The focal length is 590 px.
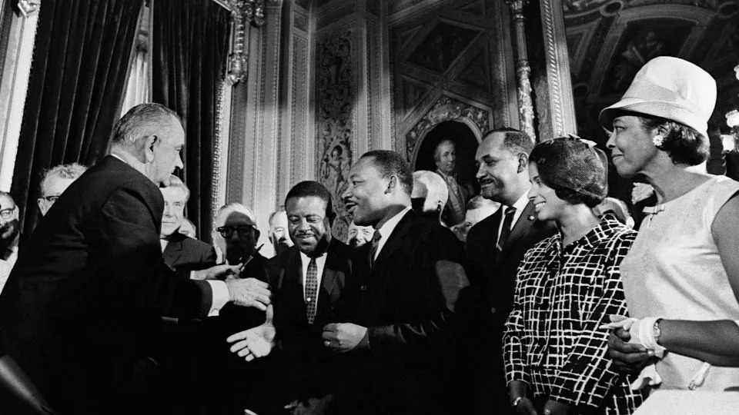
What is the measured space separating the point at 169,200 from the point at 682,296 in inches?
110

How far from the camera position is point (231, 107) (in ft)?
23.6

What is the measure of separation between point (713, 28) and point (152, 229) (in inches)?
274

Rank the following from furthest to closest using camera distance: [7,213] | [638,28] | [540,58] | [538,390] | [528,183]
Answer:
[638,28] > [540,58] > [7,213] > [528,183] > [538,390]

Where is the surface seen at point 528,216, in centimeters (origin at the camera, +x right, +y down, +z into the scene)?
(69, 4, 258)

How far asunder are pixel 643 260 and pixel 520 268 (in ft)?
2.16

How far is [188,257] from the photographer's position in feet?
11.2

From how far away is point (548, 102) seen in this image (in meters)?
5.71

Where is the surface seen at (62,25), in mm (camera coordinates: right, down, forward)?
(-2894, -1718, 5594)

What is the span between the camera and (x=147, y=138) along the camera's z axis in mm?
2291

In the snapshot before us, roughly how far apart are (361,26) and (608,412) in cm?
624

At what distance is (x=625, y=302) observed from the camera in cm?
182

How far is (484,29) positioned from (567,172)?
4.70m

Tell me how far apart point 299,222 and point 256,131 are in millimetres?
4298

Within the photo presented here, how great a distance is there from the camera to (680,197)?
162cm

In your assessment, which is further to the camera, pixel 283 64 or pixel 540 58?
pixel 283 64

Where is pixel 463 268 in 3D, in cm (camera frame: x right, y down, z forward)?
(37, 24, 231)

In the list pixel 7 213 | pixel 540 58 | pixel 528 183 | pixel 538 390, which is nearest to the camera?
pixel 538 390

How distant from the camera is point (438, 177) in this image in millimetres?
3439

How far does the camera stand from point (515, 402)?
202 cm

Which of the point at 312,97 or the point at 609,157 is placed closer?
the point at 609,157

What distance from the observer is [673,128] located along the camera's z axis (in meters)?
1.68

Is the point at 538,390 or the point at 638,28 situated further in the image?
the point at 638,28
